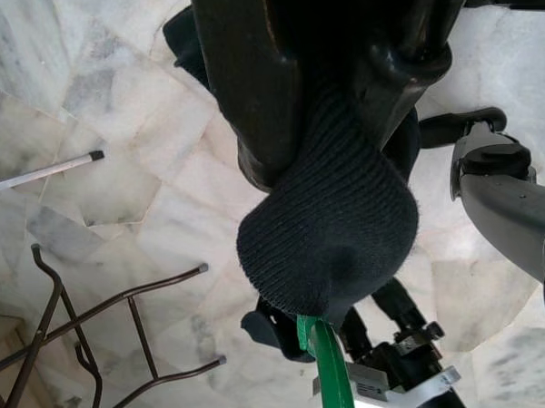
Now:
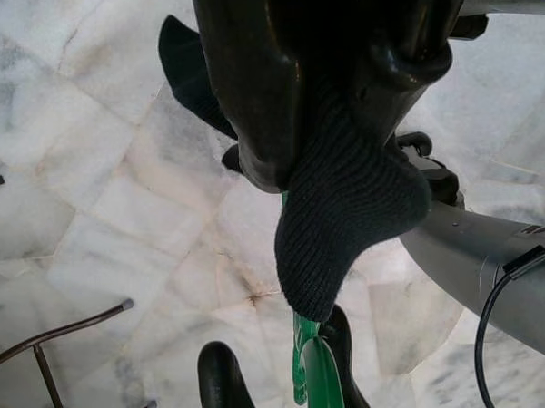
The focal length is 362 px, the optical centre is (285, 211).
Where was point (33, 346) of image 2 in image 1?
[127, 298]
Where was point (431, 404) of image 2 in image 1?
[492, 385]
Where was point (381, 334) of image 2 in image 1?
[442, 310]
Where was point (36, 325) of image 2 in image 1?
[128, 282]
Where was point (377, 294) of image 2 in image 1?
[440, 270]
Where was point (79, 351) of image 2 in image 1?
[162, 306]
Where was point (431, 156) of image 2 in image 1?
[505, 132]
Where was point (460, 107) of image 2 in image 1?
[542, 80]
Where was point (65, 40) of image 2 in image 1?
[155, 28]
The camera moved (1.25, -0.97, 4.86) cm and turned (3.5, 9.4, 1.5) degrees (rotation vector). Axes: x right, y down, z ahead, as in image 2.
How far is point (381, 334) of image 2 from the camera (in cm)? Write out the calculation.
Match in image 1: (442, 310)
Lens distortion: small
Without the rotation = (442, 310) rotated by (-3.5, -9.4, -1.5) degrees = (380, 325)
Parallax in y = 325 − 334 = -9 px, too small to triangulate
Estimated depth ≈ 101.0 cm
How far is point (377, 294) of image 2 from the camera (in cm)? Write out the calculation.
Match in image 1: (440, 270)
Lens distortion: small
Without the rotation = (440, 270) rotated by (-3.5, -9.4, -1.5) degrees = (377, 286)
Parallax in y = 286 − 294 = -8 px, too small to triangulate
Estimated depth ≈ 95.7 cm
